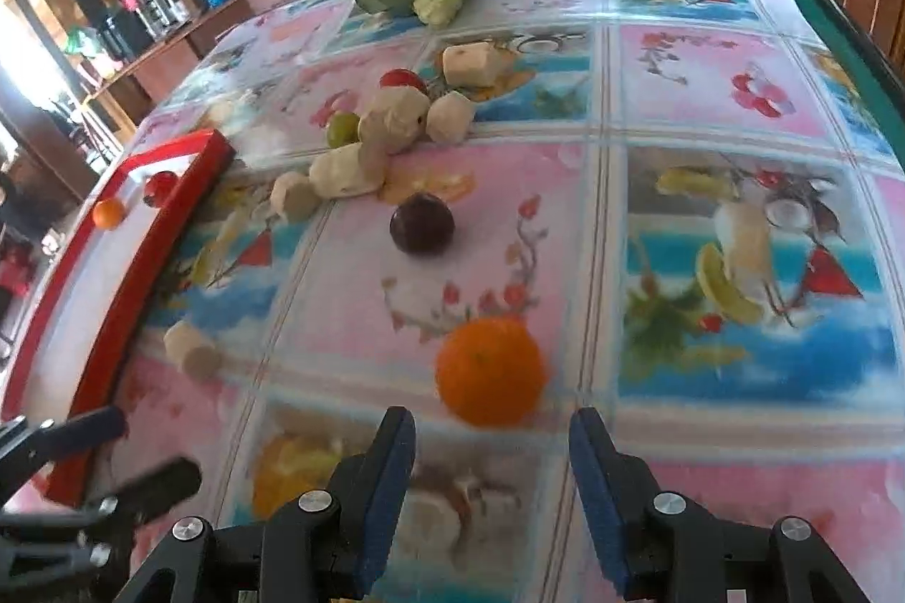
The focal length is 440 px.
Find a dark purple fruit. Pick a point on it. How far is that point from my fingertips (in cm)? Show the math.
Where the fingertips would meet: pixel (490, 425), depth ≈ 12.9 cm
Dark purple fruit: pixel (420, 221), depth ≈ 18.1 cm
Ahead = object depth − fingertip depth = 18.1 − 12.9 = 5.2 cm
Right of the fingertips ≈ -2.9 cm
Down from the fingertips ≈ -7.1 cm
Straight-line distance = √(ahead² + right² + down²) = √(5.2² + (-2.9)² + (-7.1)²) = 9.3 cm
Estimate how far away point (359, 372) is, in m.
0.173
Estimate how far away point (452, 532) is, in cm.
13.4
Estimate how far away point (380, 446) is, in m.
0.097
